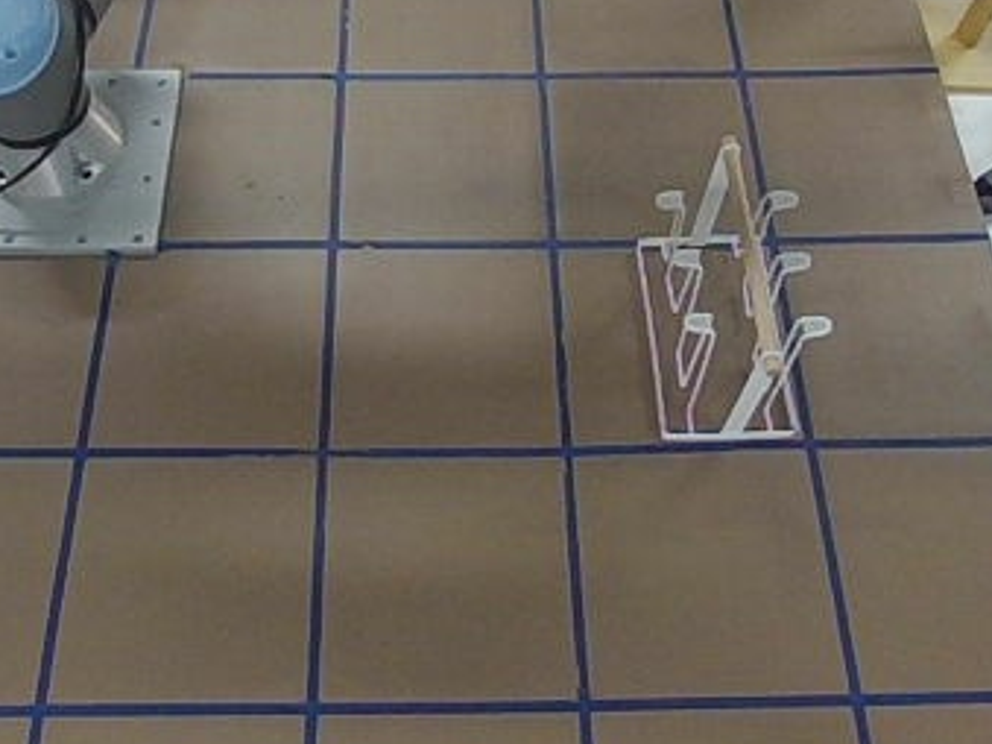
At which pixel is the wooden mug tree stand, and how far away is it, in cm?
(987, 42), 140.0 cm
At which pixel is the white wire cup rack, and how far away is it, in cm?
(727, 352), 110.6 cm
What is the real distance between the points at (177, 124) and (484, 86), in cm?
36.6
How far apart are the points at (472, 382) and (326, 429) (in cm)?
15.6
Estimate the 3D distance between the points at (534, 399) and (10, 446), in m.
0.524
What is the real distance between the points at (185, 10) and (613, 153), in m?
0.566
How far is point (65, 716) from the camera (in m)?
0.946
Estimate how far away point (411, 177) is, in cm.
122.6
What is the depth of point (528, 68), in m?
1.302
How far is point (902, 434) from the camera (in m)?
1.064
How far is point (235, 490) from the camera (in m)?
1.046
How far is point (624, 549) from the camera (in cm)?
101.0
